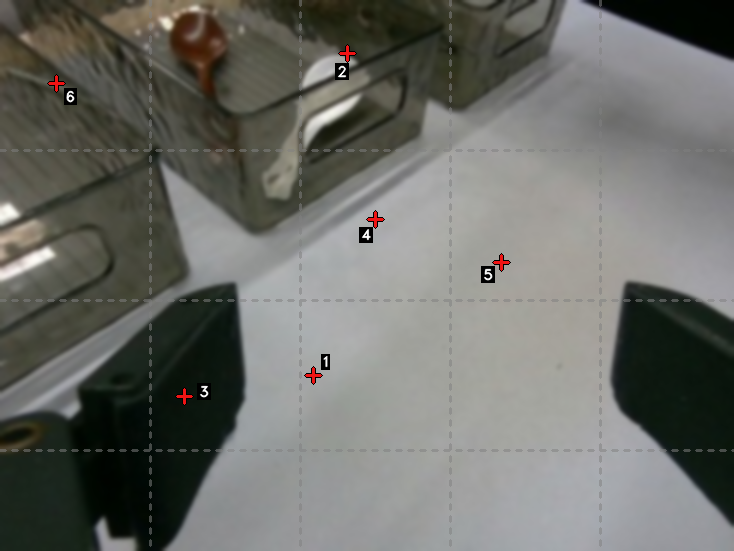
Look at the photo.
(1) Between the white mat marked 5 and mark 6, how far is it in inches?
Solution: 9.6
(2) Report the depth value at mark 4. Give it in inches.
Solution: 11.6
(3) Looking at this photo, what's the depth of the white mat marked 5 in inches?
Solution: 11.0
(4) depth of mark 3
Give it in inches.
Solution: 3.0
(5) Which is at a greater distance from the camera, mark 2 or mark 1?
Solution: mark 2
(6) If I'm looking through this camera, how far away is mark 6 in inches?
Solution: 9.8
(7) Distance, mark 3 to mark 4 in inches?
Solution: 8.9
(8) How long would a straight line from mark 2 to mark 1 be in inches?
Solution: 9.7
